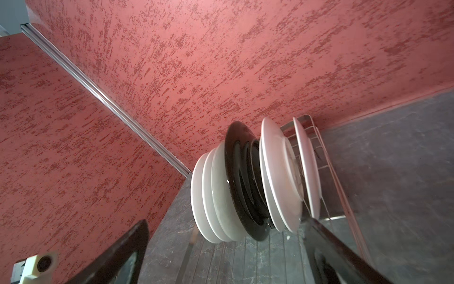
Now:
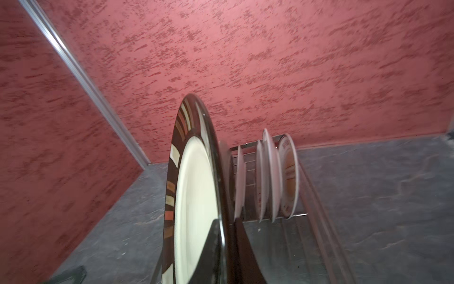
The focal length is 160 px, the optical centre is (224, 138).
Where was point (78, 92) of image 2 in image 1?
[120, 126]
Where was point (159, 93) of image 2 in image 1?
[175, 107]
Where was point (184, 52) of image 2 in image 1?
[179, 61]
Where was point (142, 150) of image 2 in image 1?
[180, 161]
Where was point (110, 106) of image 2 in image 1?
[146, 130]
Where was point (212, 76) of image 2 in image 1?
[212, 75]
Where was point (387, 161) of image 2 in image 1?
out of view
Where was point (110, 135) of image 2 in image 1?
[152, 154]
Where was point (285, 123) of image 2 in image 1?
[309, 99]
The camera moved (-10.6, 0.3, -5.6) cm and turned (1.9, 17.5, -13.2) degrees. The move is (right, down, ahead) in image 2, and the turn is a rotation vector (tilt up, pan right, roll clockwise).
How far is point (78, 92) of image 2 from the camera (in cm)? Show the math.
Same point in image 1: (120, 126)
Lens distortion: small
With the camera's turn undone = (120, 126) rotated by (-1.9, -17.5, 13.2) degrees = (39, 91)
Parallax in x = 39 − 78 = -39 px
Pixels from centre = 39 − 224 = -185 px
Depth = (focal length × move right − pixels from centre × move ahead) ÷ parallax = (160 × (-10.6) − (-185) × (-5.6)) ÷ (-39) = (-1696 − 1036) ÷ (-39) = -2732 ÷ (-39) = 70.1 cm
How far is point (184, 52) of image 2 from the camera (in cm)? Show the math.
Same point in image 1: (179, 61)
Lens distortion: small, but non-square pixels can throw off triangulation
Depth by eye ≈ 51.7 cm
